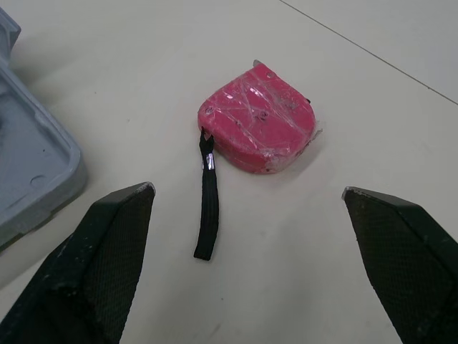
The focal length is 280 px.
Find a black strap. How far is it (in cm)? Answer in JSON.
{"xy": [210, 202], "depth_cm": 14.2}
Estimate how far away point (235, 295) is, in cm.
12.3
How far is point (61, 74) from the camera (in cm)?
17.3
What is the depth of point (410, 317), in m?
0.07
